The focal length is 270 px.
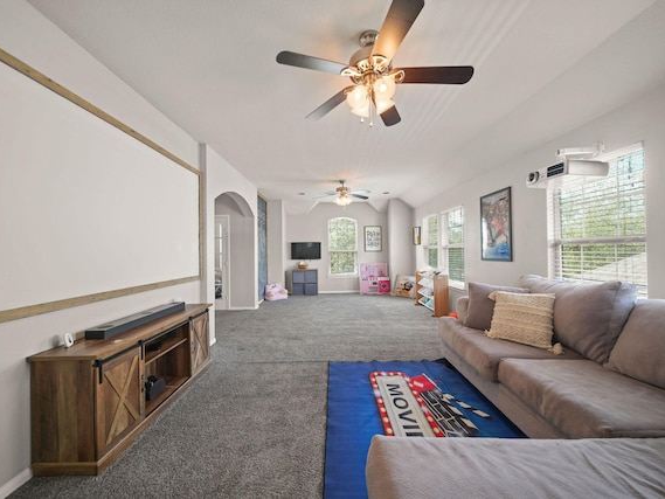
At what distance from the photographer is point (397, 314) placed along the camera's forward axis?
516cm

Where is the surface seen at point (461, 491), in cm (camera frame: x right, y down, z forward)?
(38, 72, 80)

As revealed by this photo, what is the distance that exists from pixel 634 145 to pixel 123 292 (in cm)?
426

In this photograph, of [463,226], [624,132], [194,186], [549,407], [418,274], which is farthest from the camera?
[418,274]

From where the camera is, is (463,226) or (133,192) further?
(463,226)

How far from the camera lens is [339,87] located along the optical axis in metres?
2.32

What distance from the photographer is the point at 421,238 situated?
701cm

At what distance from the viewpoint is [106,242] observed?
2000 mm

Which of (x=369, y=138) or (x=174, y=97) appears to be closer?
(x=174, y=97)

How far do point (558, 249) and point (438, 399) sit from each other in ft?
7.17

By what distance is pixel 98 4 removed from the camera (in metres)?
1.51

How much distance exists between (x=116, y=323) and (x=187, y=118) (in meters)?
2.12

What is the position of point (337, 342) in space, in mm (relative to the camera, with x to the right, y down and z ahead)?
(61, 1262, 3585)

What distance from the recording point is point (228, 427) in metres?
1.89

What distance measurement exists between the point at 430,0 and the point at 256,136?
7.57 feet

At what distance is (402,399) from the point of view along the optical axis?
2.19 m

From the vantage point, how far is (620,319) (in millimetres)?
1789

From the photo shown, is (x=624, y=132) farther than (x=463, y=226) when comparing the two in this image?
No

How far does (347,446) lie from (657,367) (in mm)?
1787

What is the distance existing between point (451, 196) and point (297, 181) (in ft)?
10.2

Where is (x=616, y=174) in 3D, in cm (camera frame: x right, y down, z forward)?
(244, -64, 230)

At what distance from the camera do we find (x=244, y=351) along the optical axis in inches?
132

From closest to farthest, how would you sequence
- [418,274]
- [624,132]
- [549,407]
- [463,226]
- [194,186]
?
[549,407], [624,132], [194,186], [463,226], [418,274]
